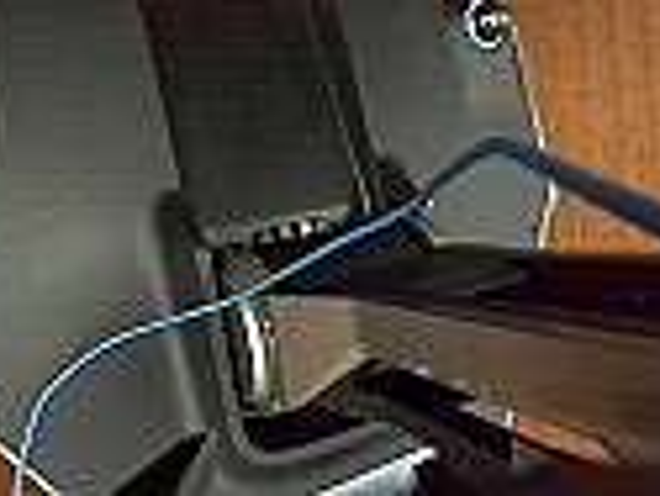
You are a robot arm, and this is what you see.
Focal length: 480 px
[request] Pixel (361, 461) or pixel (594, 23): which one is farther away from the camera?
[reply] pixel (594, 23)
[request] Compare the depth of pixel (456, 345) and pixel (23, 213). Which is farther?
[reply] pixel (23, 213)
[request] the depth at pixel (13, 456)?
[reply] ~0.311 metres
[request] What distance is pixel (155, 176) from the camera at?
[reply] ~0.372 metres
[request] Find the depth of pixel (250, 44).
[reply] ~0.466 metres
[request] Checking: how far is pixel (456, 345) from pixel (250, 44)?
[reply] ~0.388 metres
